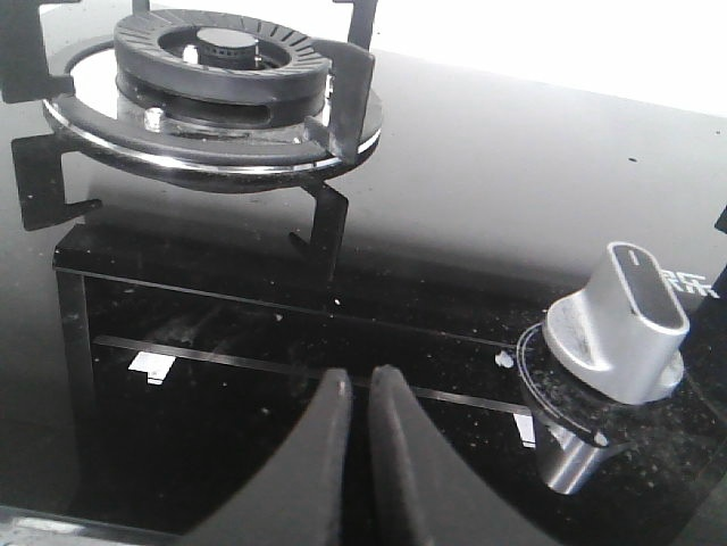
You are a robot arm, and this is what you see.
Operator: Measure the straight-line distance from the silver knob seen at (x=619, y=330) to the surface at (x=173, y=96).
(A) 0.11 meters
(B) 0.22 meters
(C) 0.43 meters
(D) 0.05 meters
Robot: (B) 0.22 meters
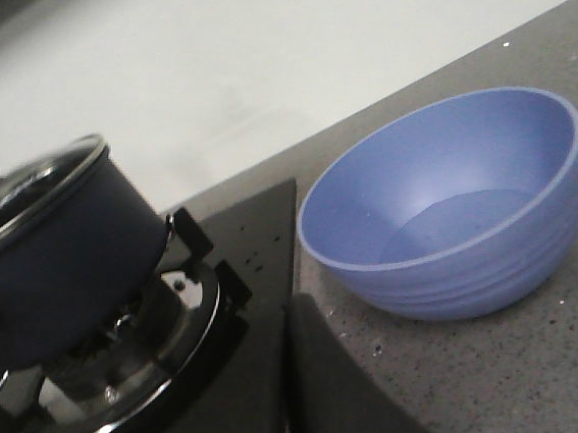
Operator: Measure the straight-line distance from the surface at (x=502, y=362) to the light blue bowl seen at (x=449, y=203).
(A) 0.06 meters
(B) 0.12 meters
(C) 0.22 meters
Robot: (B) 0.12 meters
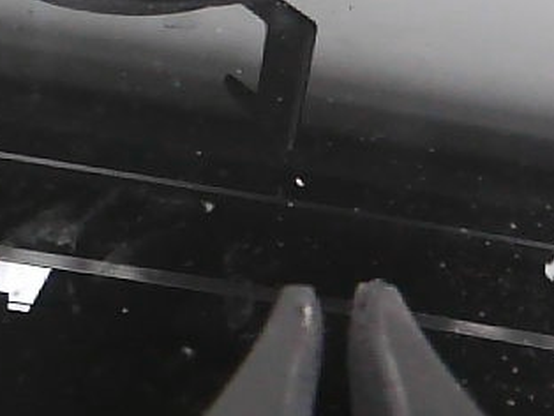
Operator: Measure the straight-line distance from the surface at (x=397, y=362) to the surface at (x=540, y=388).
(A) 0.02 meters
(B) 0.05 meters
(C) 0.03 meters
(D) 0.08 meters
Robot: (D) 0.08 meters
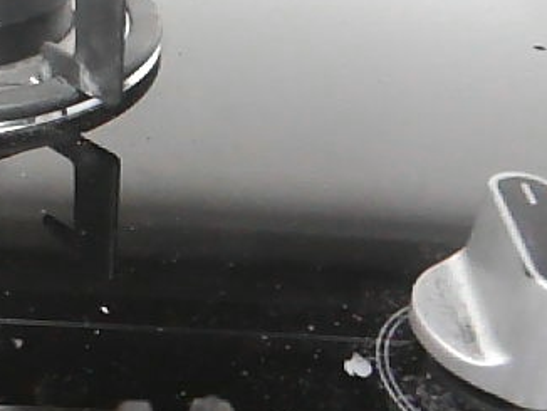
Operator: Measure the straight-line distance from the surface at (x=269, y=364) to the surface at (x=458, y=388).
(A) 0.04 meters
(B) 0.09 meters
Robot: (A) 0.04 meters
